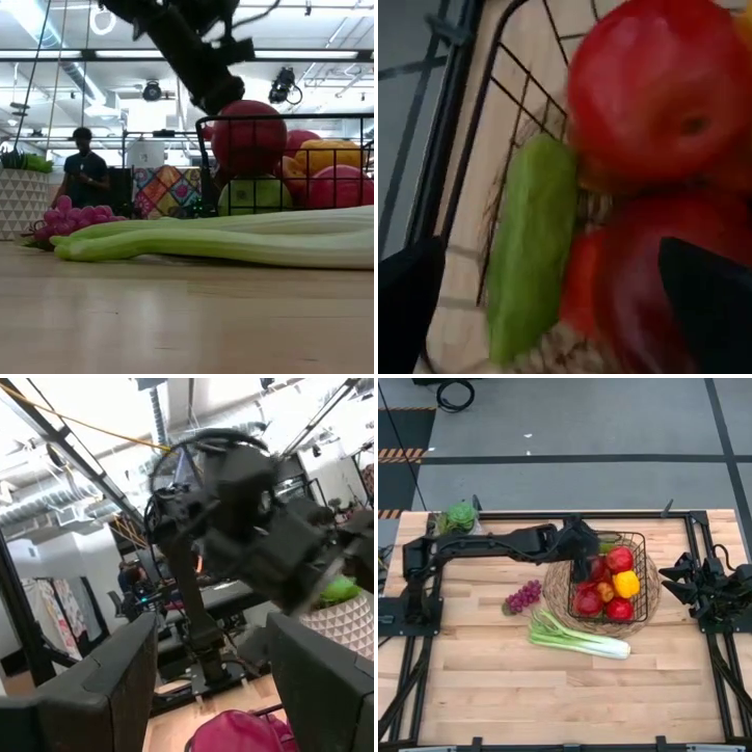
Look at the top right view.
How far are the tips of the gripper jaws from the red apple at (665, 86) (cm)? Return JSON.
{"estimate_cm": 6.7}
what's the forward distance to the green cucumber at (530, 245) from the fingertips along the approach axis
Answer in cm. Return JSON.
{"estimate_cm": 3.4}
